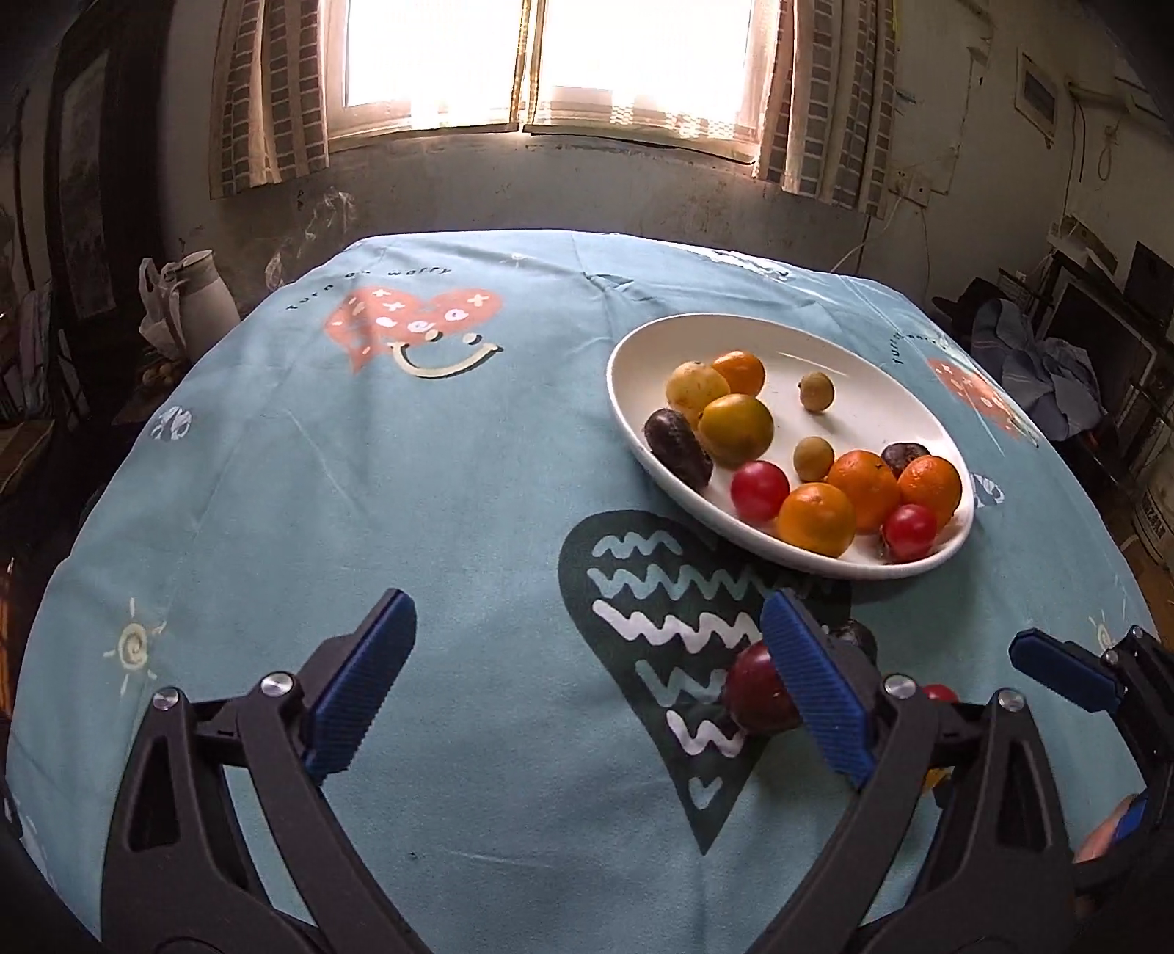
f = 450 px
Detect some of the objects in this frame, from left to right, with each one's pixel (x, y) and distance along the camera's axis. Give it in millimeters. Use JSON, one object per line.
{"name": "dark purple fruit", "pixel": [670, 437], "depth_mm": 207}
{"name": "yellow round fruit", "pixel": [692, 386], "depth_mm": 251}
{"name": "yellow round fruit", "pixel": [736, 430], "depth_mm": 226}
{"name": "yellow round fruit", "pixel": [744, 373], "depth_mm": 273}
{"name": "dark purple fruit", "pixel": [754, 695], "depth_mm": 132}
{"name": "red cherry tomato", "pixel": [759, 489], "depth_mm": 201}
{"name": "yellow round fruit", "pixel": [813, 458], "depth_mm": 230}
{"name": "yellow round fruit", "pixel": [818, 518], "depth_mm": 174}
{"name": "dark purple fruit", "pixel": [853, 632], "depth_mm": 141}
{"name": "orange tangerine", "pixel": [869, 483], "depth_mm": 198}
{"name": "white plate", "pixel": [871, 410], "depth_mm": 302}
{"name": "dark purple fruit", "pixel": [897, 456], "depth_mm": 239}
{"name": "red cherry tomato", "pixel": [909, 534], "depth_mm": 179}
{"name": "orange tangerine", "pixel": [932, 482], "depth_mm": 190}

